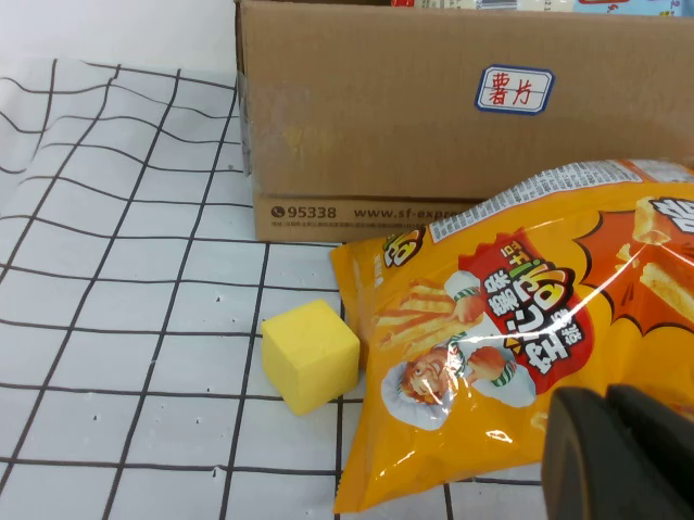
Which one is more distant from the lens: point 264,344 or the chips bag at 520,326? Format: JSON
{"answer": "point 264,344"}
